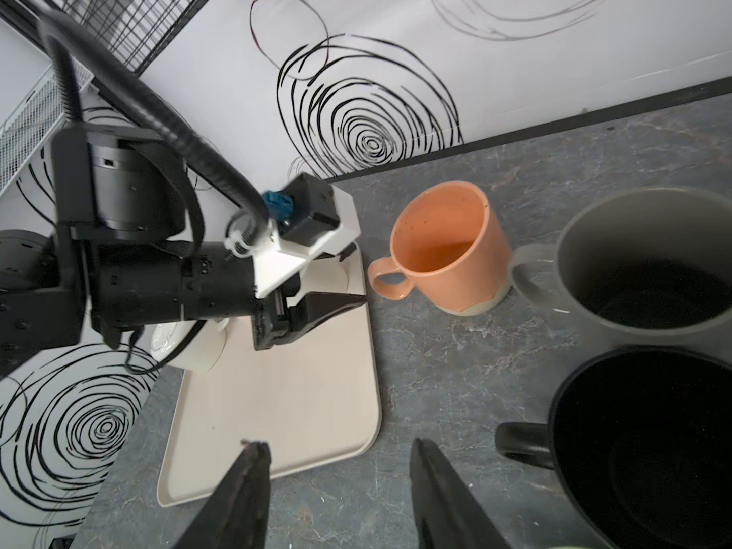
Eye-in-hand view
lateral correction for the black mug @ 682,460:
Right
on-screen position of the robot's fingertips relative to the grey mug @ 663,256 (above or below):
Below
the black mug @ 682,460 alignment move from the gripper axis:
Right 204 millimeters and down 99 millimeters
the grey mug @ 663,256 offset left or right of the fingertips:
Right 198 millimeters
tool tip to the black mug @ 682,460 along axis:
65 millimeters
